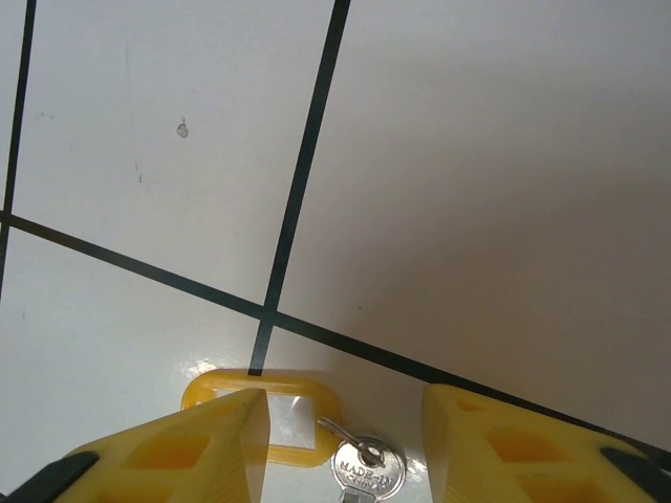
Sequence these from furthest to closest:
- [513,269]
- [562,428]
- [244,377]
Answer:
[244,377] > [513,269] > [562,428]

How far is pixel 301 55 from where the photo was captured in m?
0.100

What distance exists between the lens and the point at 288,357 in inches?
4.26

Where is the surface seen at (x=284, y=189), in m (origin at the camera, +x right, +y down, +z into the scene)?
(-0.013, -0.017, 0.105)

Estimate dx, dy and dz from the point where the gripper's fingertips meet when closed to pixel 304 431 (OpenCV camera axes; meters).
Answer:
(-0.010, 0.012, 0.015)

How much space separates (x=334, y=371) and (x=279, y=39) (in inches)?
3.31

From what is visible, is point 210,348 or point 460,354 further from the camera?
point 210,348

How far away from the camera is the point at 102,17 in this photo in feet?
0.386

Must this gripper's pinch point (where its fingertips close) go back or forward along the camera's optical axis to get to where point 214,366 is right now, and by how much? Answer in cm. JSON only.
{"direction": "forward", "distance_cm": 2.3}

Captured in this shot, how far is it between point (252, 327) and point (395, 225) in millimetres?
47

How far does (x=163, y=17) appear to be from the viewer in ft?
0.366

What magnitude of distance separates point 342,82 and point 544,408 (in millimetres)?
87

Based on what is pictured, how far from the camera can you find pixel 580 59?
8.3 centimetres

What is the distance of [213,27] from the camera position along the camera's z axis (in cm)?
10.7

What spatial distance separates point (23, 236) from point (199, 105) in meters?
0.078

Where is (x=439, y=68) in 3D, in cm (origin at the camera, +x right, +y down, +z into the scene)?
(2.3, -4.1, 9.1)

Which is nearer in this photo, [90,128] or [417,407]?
[417,407]

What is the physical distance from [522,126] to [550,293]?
0.036 m

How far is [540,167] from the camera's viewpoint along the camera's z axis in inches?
3.40

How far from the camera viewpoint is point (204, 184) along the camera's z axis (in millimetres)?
112

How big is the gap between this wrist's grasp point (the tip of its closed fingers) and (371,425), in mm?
14

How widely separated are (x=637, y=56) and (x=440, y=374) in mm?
77

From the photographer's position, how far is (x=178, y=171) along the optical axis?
0.374 ft

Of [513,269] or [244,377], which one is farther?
[244,377]

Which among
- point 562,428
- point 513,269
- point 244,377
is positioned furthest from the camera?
point 244,377

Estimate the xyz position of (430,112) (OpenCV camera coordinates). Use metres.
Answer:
(0.021, -0.032, 0.092)

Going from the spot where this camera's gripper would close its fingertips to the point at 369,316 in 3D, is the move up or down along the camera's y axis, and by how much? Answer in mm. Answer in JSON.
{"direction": "up", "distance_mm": 20}
